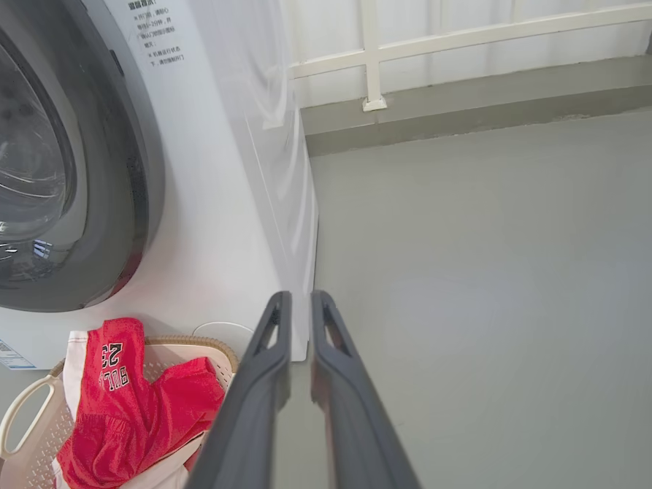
depth to the white railing at x=479, y=32 ... 92.9 centimeters
the spot at x=380, y=126 distance from viewpoint ... 96.1 centimeters
the spot at x=92, y=128-the spot at x=49, y=192 closer to camera ... the spot at x=92, y=128
closer to camera (the spot at x=547, y=417 vs the spot at x=7, y=177) ... the spot at x=7, y=177
